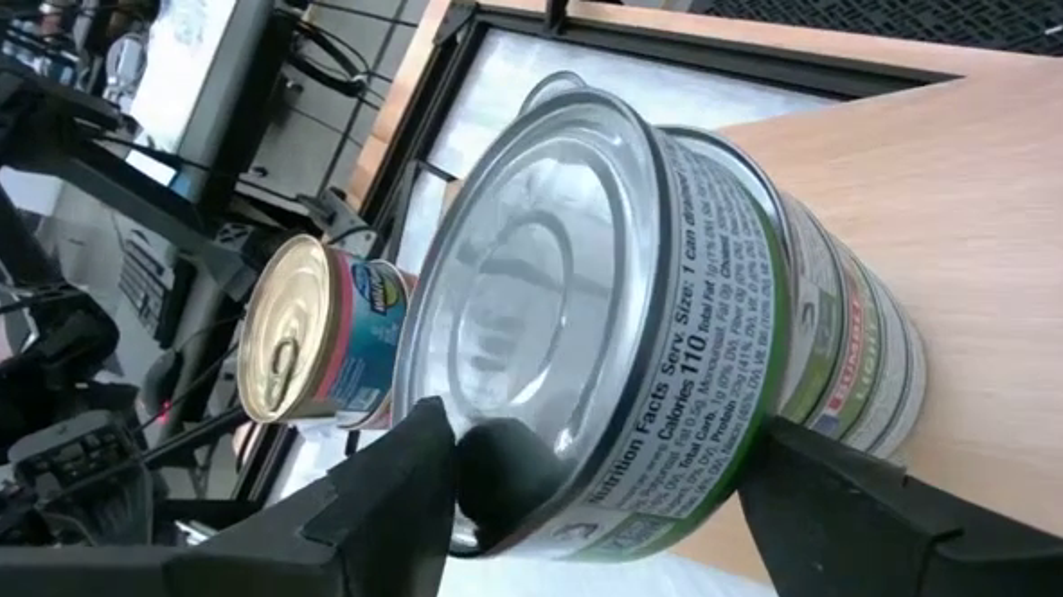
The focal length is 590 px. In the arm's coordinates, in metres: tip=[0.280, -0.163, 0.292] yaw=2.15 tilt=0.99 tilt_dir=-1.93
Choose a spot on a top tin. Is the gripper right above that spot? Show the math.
Top tin: at (290, 317)
Where the gripper would land: (601, 425)
Offset right in the image ≈ -0.188 m
Offset up in the image ≈ 0.079 m
Image right, in the arm's axes = (cos(yaw), sin(yaw)) = (cos(2.15), sin(2.15)) = (-0.547, 0.837)
Image up, in the arm's axes = (-sin(yaw), cos(yaw)) = (-0.837, -0.547)
Move = offset right × image right + offset up × image up = -0.188 × (-0.547, 0.837) + 0.079 × (-0.837, -0.547) = (0.037, -0.201) m
New position = tip + move = (0.280, -0.163) + (0.037, -0.201) = (0.317, -0.364) m
Length of the move = √(0.037² + (-0.201)²) = 0.204 m
Lined up (within 0.02 m)? 0.204 ≥ 0.02, so no
